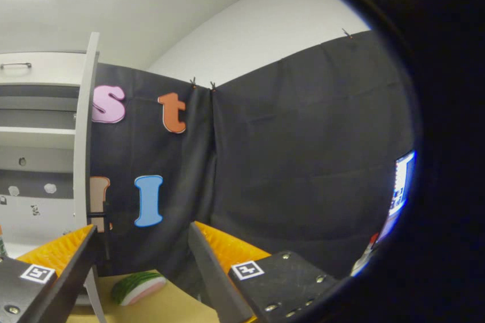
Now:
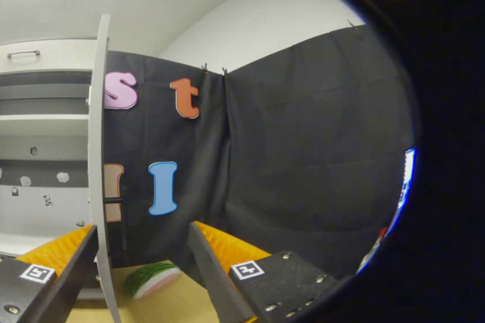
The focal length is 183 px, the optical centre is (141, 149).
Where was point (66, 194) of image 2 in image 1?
[52, 205]
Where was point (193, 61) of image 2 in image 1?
[182, 75]
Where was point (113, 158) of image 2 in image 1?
[100, 171]
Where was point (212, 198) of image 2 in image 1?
[197, 210]
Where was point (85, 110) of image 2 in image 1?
[72, 124]
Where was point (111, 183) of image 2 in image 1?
[97, 195]
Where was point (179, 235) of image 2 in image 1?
[165, 245]
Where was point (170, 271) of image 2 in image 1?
[156, 280]
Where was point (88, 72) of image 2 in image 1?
[76, 87]
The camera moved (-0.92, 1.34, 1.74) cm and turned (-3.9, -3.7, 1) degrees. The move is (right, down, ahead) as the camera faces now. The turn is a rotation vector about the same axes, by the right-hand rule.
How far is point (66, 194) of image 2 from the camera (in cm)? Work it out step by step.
In image 1: (52, 205)
Lens distortion: too large to triangulate
Depth ~ 70.8 cm
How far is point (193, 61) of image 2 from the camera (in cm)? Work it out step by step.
In image 1: (182, 75)
Lens distortion: too large to triangulate
Depth ~ 165.5 cm
